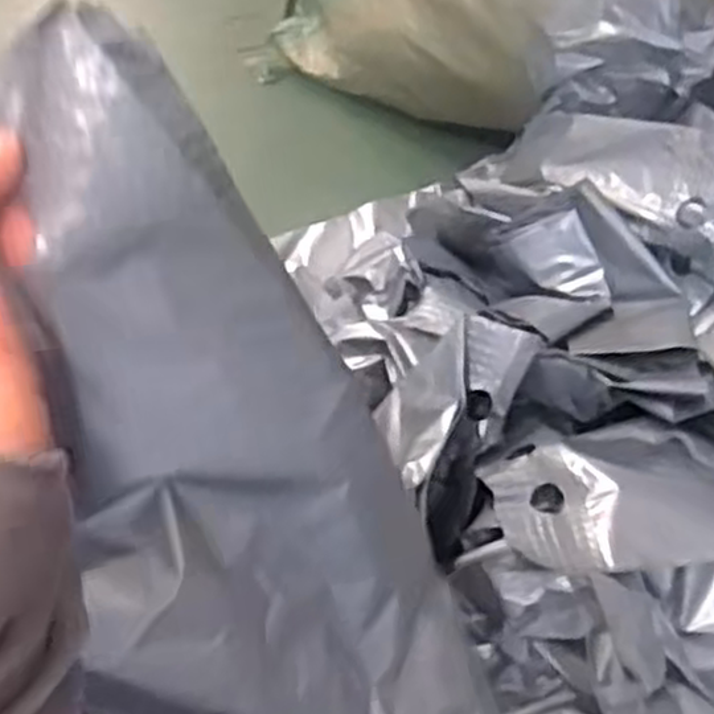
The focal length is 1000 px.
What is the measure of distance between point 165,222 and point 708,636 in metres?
0.387

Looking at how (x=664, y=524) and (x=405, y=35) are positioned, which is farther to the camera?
(x=405, y=35)

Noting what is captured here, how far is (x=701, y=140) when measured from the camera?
0.576 meters

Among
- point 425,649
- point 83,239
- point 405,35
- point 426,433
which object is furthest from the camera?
point 405,35

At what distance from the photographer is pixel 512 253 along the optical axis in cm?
63.9

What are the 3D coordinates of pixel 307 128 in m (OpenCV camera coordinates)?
(-0.042, -0.201, 0.913)

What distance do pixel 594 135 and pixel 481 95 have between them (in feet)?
0.624

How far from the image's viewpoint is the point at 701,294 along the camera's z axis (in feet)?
1.966

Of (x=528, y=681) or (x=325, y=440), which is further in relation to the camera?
(x=528, y=681)

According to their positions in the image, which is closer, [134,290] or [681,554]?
[134,290]

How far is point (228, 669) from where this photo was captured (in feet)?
0.952

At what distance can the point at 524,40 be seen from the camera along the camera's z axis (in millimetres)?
670

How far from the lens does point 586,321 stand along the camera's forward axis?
601mm

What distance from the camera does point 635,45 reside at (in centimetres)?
61.3

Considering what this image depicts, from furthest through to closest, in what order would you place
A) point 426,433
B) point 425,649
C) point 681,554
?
1. point 426,433
2. point 681,554
3. point 425,649

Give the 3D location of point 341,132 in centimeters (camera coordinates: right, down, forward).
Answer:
(-1.2, -19.7, 90.6)

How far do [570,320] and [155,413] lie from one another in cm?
38.0

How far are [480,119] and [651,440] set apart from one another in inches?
14.22

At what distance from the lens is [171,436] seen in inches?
10.76

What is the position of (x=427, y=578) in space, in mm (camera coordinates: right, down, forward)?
(27, 86, 381)

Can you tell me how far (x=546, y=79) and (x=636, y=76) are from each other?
6.1 cm

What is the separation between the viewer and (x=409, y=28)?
31.75 inches

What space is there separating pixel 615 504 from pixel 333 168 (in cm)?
47.7
